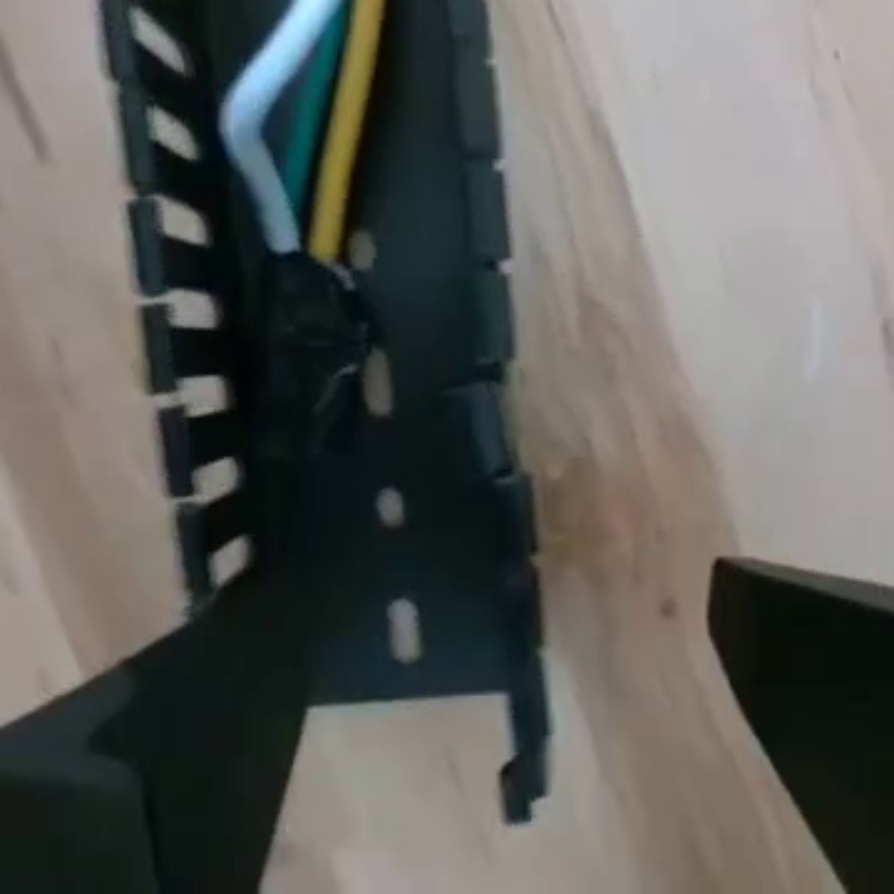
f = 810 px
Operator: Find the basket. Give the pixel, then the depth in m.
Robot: I can't see the basket here.
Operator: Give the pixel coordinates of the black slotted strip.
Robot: (x=433, y=373)
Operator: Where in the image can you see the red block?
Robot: I'd need a view that shows the red block, and this one doesn't.
